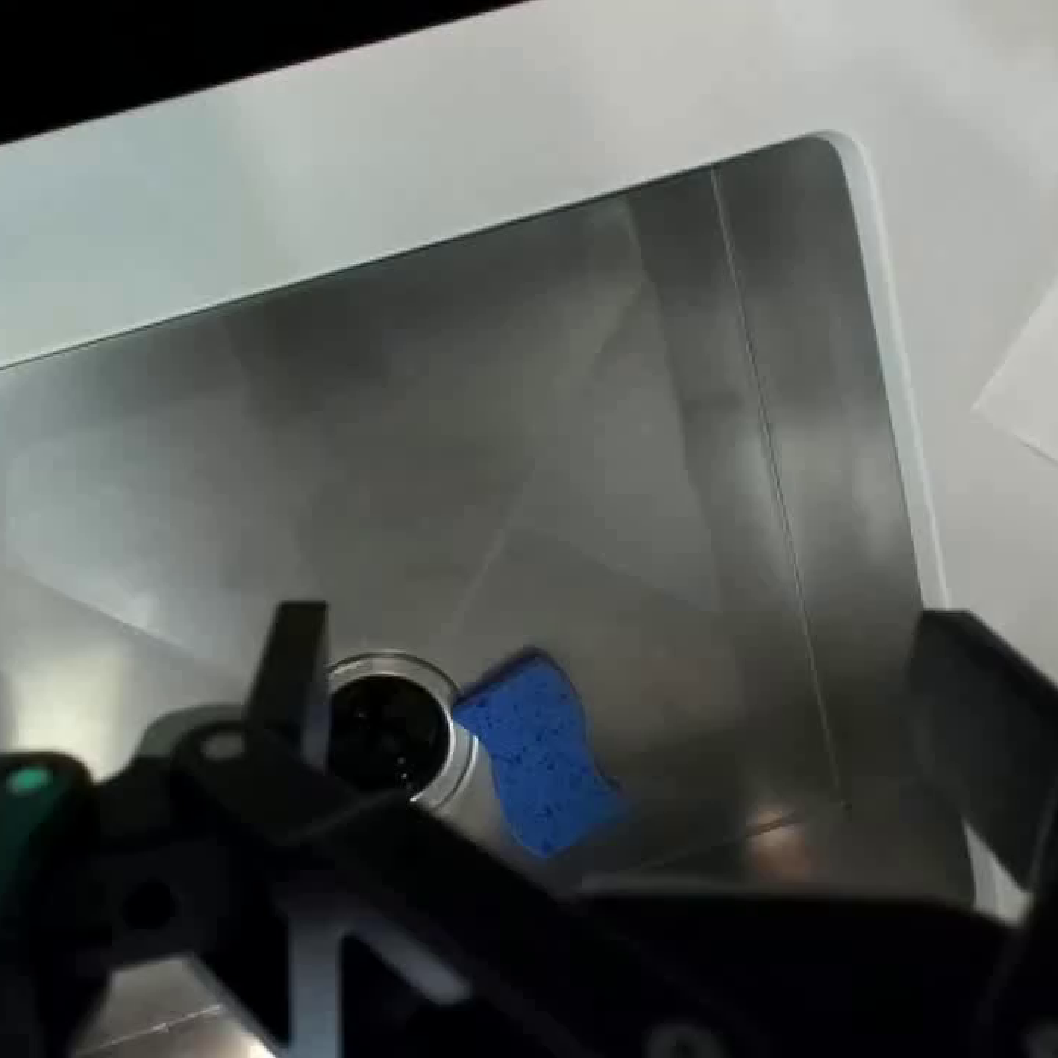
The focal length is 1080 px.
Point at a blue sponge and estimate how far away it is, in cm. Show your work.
Position in the image: (519, 710)
Edges: (497, 669), (582, 837)
Span in the image = sqrt((582 - 497)^2 + (837 - 669)^2) = 188 px
True span: about 12.0 cm
Distance from the camera = focal length * true span / span in the image = 1080 * 12.0 / 188 = 68.9 cm
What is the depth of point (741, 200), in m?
0.606
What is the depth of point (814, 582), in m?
0.670
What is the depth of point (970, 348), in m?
0.487
